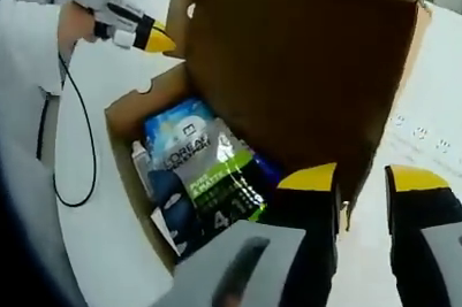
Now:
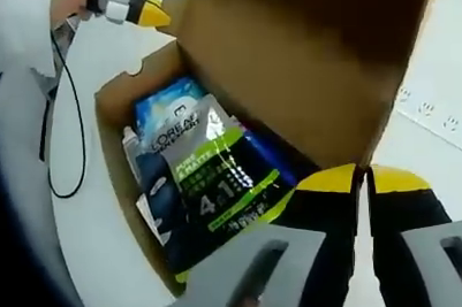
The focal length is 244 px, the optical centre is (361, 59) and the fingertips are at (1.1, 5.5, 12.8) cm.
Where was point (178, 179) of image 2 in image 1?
[192, 196]
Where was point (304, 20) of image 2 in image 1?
[302, 55]
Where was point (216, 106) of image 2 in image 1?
[225, 129]
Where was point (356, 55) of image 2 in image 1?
[348, 92]
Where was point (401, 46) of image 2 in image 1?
[386, 89]
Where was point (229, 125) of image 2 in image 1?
[239, 148]
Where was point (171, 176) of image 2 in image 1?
[185, 193]
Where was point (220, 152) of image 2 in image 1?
[231, 173]
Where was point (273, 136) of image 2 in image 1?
[277, 157]
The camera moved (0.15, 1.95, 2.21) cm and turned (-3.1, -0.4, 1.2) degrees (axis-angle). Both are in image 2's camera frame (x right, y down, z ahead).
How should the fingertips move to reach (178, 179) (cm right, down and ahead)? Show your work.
Match in image 1: (192, 196)
Lens distortion: too large to triangulate
Estimated depth ≈ 13.6 cm
Right of the camera ≈ -14.7 cm
Down from the camera ≈ 9.7 cm
From the fingertips = (right, down, depth) − fingertips = (-14.7, 9.7, 13.6) − (1.1, 5.5, 12.8) = (-15.8, 4.2, 0.8) cm
Between the fingers? no
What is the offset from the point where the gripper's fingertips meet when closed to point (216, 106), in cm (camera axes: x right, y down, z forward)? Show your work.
Match in image 1: (225, 129)
Lens distortion: too large to triangulate
Estimated depth ≈ 21.0 cm
Right of the camera ≈ -14.6 cm
Down from the camera ≈ 4.7 cm
From the fingertips = (right, down, depth) − fingertips = (-14.6, 4.7, 21.0) − (1.1, 5.5, 12.8) = (-15.7, -0.8, 8.2) cm
Between the fingers? no
